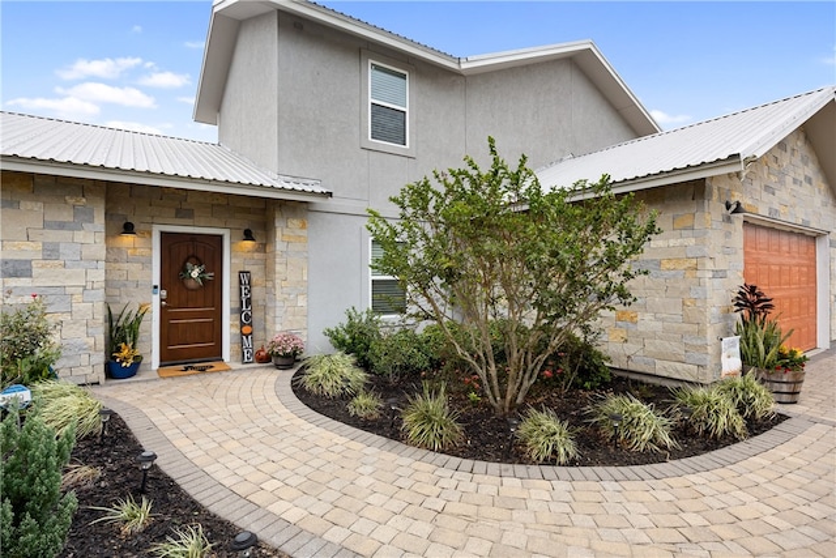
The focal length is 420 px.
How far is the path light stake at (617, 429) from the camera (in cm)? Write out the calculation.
Endpoints: (615, 413), (620, 444)
Real size: about 30.9 cm
Apparent size = sqrt((620 - 615)^2 + (444 - 413)^2) = 31 px
Depth = focal length * real size / apparent size = 420 * 30.9 / 31 = 418.6 cm
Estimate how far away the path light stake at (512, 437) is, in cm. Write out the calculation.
Endpoints: (512, 417), (513, 457)
Real size: about 37.7 cm
Apparent size = sqrt((513 - 512)^2 + (457 - 417)^2) = 40 px
Depth = focal length * real size / apparent size = 420 * 37.7 / 40 = 395.9 cm
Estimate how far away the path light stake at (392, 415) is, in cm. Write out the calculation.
Endpoints: (390, 396), (395, 430)
Real size: about 37.4 cm
Apparent size = sqrt((395 - 390)^2 + (430 - 396)^2) = 34 px
Depth = focal length * real size / apparent size = 420 * 37.4 / 34 = 462.0 cm
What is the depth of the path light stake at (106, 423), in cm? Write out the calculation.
Endpoints: (111, 409), (100, 441)
Real size: about 31.8 cm
Apparent size = sqrt((111 - 100)^2 + (441 - 409)^2) = 34 px
Depth = focal length * real size / apparent size = 420 * 31.8 / 34 = 392.8 cm
